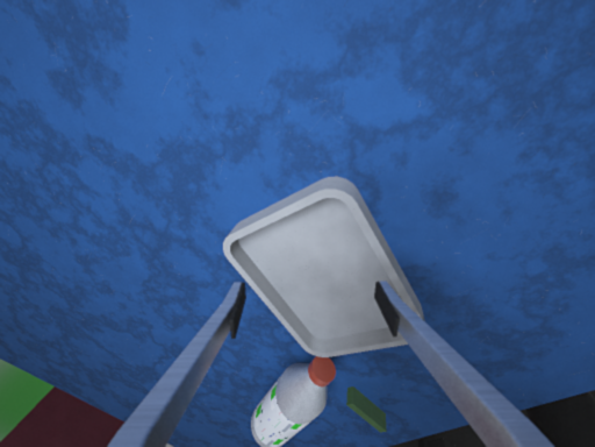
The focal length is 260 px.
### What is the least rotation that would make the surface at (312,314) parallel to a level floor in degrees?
About 0°.

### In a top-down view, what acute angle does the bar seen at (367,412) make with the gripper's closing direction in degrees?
About 45°.

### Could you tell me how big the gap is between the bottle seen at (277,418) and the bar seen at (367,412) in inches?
About 1.4 in.

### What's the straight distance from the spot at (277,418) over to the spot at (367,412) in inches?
About 5.0 in.

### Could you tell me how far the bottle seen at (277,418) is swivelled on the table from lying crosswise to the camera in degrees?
About 68°.

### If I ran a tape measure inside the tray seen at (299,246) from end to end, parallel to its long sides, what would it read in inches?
About 6.8 in.

